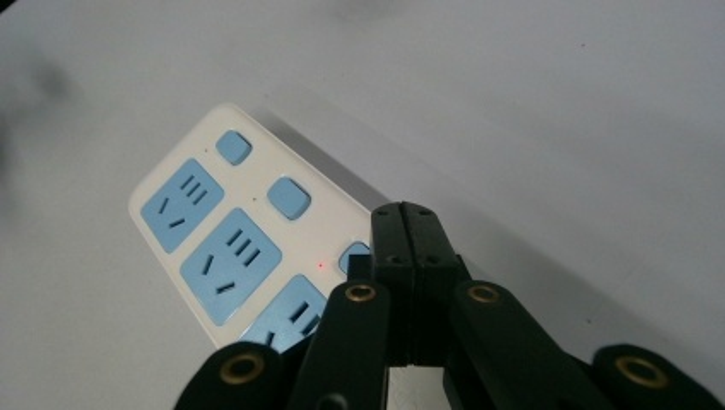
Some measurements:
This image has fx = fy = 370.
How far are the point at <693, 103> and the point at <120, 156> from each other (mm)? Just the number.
294

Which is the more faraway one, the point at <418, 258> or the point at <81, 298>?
point at <81, 298>

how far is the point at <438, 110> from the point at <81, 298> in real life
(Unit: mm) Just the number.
211

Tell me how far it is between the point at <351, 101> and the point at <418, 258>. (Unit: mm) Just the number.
132

